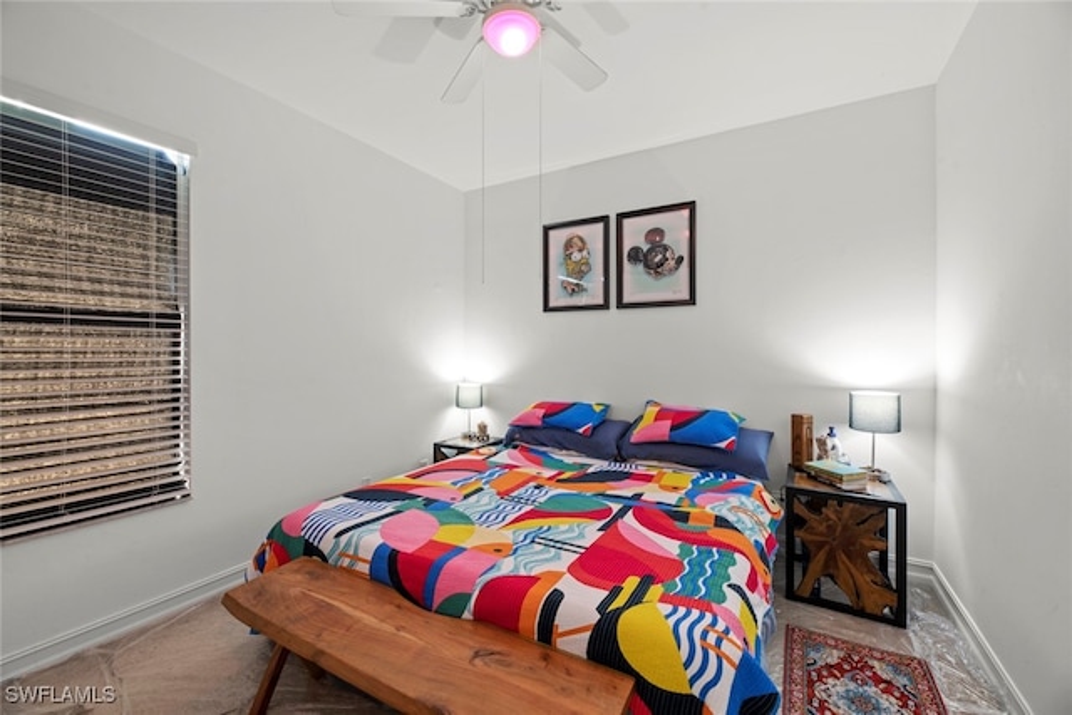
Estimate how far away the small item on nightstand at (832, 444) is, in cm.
249.4
